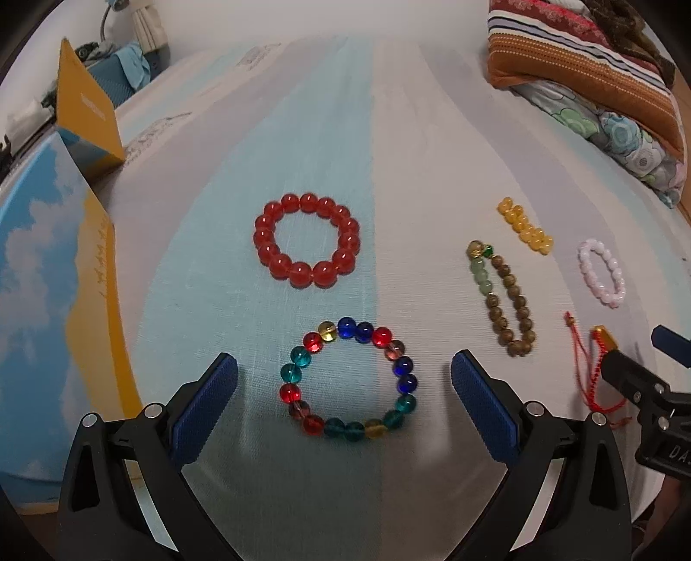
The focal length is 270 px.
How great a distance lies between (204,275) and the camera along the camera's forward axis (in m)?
0.152

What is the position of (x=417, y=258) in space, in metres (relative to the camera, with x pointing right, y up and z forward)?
(0.045, 0.016, 0.158)

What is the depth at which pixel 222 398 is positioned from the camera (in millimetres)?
94

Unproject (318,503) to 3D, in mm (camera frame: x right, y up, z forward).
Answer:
(-11, -99, 90)

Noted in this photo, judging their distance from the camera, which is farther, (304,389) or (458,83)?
(458,83)

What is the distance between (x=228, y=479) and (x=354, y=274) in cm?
13.1

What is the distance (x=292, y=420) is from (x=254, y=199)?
158 millimetres

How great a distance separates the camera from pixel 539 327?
0.432 feet

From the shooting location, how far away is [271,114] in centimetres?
29.6

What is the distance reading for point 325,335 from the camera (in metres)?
0.131

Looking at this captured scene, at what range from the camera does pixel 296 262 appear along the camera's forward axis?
5.84 inches

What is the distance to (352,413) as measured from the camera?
113 mm

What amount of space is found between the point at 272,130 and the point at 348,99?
0.149m

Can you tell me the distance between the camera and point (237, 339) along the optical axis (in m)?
0.131

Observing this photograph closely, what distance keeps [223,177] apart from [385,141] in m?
0.164

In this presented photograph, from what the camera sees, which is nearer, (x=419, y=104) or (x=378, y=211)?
(x=378, y=211)

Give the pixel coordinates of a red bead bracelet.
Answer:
(307, 239)

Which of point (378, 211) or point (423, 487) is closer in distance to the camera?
point (423, 487)

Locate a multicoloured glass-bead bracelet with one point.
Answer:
(350, 379)

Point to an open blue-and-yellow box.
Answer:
(52, 276)
